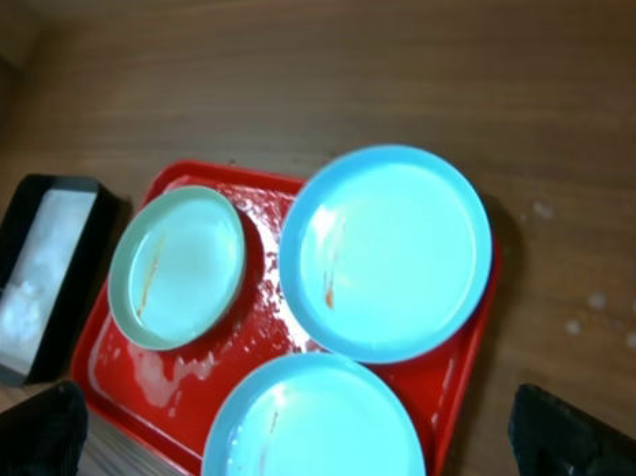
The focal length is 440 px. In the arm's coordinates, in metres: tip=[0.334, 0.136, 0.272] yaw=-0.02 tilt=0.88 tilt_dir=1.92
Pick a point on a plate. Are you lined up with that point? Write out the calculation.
Plate: at (385, 258)
Where the gripper would land, going straight down: (446, 413)
Error right in the picture ≈ -0.039 m
Error up in the picture ≈ 0.128 m
Picture right, in the arm's axes = (cos(yaw), sin(yaw)) = (cos(-0.02), sin(-0.02)) = (1.000, -0.020)
Picture up, in the arm's axes = (-sin(yaw), cos(yaw)) = (0.020, 1.000)
Move = error right × picture right + error up × picture up = -0.039 × (1.000, -0.020) + 0.128 × (0.020, 1.000) = (-0.036, 0.129) m
New position = tip + move = (0.334, 0.136) + (-0.036, 0.129) = (0.298, 0.265) m
Length of the move = √((-0.036)² + 0.129²) = 0.134 m
Lined up (within 0.02 m)? 0.134 ≥ 0.02, so no
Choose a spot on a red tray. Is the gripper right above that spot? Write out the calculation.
Red tray: at (157, 392)
Where the gripper would land, going straight down: (446, 413)
Error right in the picture ≈ -0.286 m
Error up in the picture ≈ 0.019 m
Picture right, in the arm's axes = (cos(yaw), sin(yaw)) = (cos(-0.02), sin(-0.02)) = (1.000, -0.020)
Picture up, in the arm's axes = (-sin(yaw), cos(yaw)) = (0.020, 1.000)
Move = error right × picture right + error up × picture up = -0.286 × (1.000, -0.020) + 0.019 × (0.020, 1.000) = (-0.286, 0.025) m
New position = tip + move = (0.334, 0.136) + (-0.286, 0.025) = (0.048, 0.161) m
Length of the move = √((-0.286)² + 0.025²) = 0.287 m
Lined up (within 0.02 m)? 0.287 ≥ 0.02, so no
